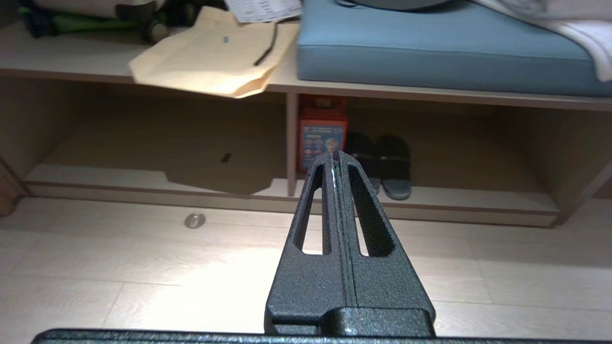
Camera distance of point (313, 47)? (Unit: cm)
The depth is 62.7 cm.
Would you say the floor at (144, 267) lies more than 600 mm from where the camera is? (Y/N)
Y.
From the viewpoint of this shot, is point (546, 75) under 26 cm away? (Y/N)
N.
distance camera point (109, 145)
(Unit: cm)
About 102.2 cm from the camera.
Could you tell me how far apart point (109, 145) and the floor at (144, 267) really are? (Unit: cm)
~46.8 cm
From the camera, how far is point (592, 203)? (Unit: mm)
Looks like 1018 mm.
